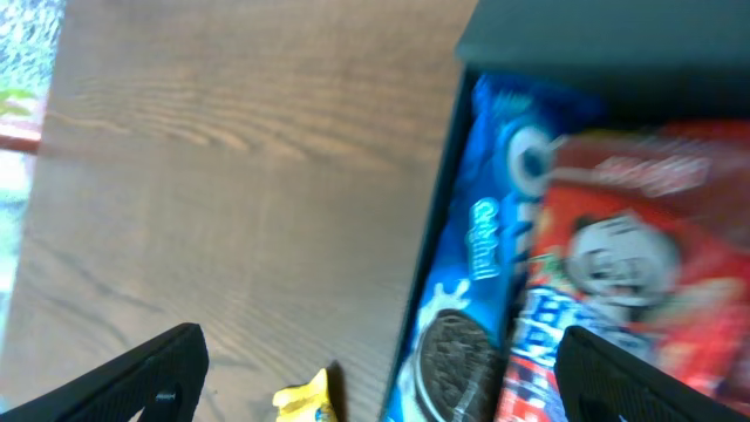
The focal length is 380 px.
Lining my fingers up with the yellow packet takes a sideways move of 54 mm to the left.
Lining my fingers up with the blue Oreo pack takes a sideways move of 64 mm to the right.
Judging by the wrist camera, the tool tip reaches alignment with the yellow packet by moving down.
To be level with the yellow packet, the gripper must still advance 117 mm.
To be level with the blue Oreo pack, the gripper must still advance 89 mm.
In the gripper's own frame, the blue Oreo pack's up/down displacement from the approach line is 40 mm up.
